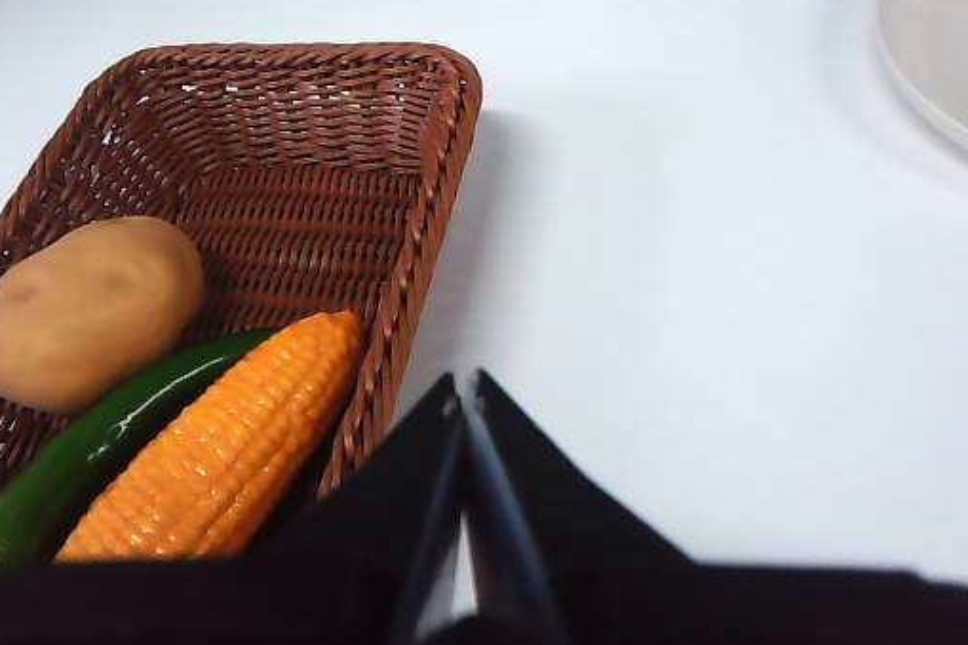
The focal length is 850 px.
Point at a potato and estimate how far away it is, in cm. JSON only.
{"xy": [101, 299], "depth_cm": 31.9}
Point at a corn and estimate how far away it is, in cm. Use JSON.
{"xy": [198, 489], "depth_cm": 27.0}
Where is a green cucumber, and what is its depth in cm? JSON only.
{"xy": [21, 527], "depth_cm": 27.8}
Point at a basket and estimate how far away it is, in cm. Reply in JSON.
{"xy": [305, 160], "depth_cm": 42.9}
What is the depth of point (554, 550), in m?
0.080
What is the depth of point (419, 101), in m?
0.392
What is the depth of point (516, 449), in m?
0.102
